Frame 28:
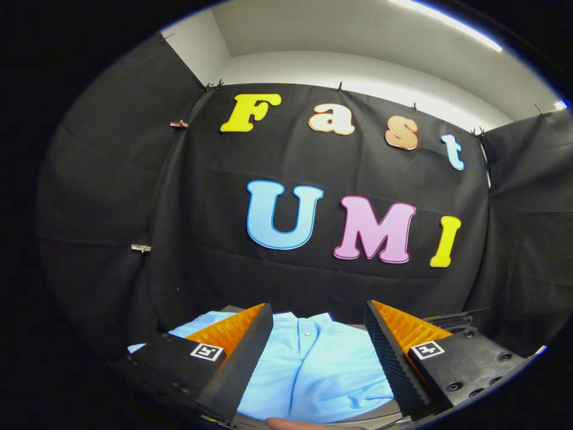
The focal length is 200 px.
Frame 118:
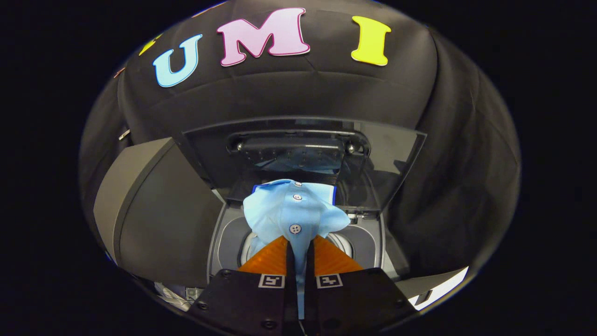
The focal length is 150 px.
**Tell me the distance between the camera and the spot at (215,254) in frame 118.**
About 0.311 meters.

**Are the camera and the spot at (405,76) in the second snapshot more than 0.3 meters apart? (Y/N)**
Y

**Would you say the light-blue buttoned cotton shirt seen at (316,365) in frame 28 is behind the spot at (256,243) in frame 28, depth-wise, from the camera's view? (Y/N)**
N

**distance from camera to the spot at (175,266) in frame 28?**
That's 0.966 meters.

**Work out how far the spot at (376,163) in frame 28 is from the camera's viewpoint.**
Roughly 0.979 meters from the viewpoint.

